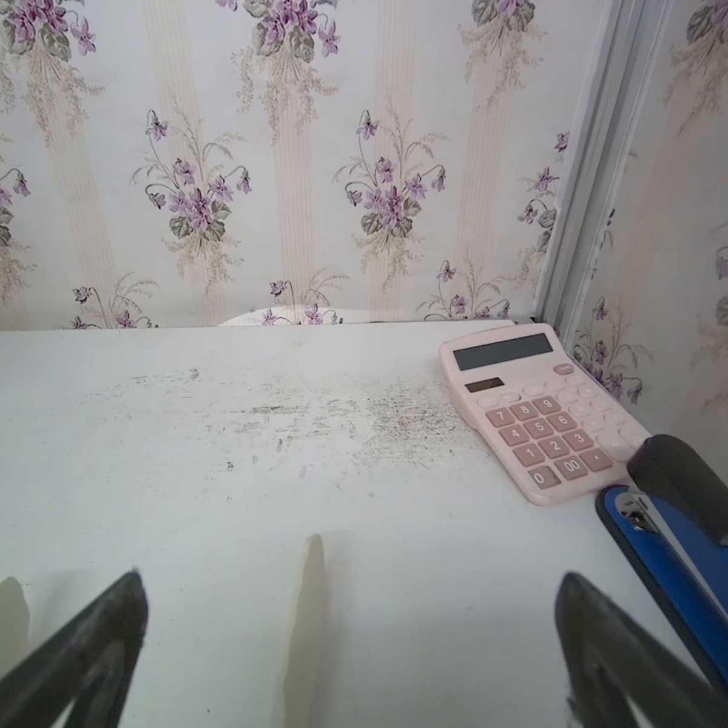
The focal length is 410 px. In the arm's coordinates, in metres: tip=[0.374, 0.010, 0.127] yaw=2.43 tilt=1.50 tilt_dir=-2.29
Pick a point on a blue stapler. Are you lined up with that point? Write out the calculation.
Blue stapler: pixel (714, 567)
Going straight down, the gripper lands: below the picture
Error right in the picture ≈ 0.176 m
Error up in the picture ≈ 0.066 m
Picture right, in the arm's axes = (cos(yaw), sin(yaw)) = (cos(2.43), sin(2.43)) = (-0.757, 0.653)
Picture up, in the arm's axes = (-sin(yaw), cos(yaw)) = (-0.653, -0.757)
Move = error right × picture right + error up × picture up = 0.176 × (-0.757, 0.653) + 0.066 × (-0.653, -0.757) = (-0.176, 0.065) m
Target = tip + move = (0.374, 0.010) + (-0.176, 0.065) = (0.198, 0.075) m
Length of the move = √((-0.176)² + 0.065²) = 0.188 m
Lined up (within 0.02 m)? 0.188 ≥ 0.02, so no
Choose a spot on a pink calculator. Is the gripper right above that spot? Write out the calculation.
Pink calculator: pixel (538, 409)
Going straight down, the gripper lands: below the picture
Error right in the picture ≈ 0.154 m
Error up in the picture ≈ 0.206 m
Picture right, in the arm's axes = (cos(yaw), sin(yaw)) = (cos(2.43), sin(2.43)) = (-0.757, 0.653)
Picture up, in the arm's axes = (-sin(yaw), cos(yaw)) = (-0.653, -0.757)
Move = error right × picture right + error up × picture up = 0.154 × (-0.757, 0.653) + 0.206 × (-0.653, -0.757) = (-0.251, -0.055) m
Target = tip + move = (0.374, 0.010) + (-0.251, -0.055) = (0.123, -0.045) m
Length of the move = √((-0.251)² + (-0.055)²) = 0.257 m
Lined up (within 0.02 m)? 0.257 ≥ 0.02, so no
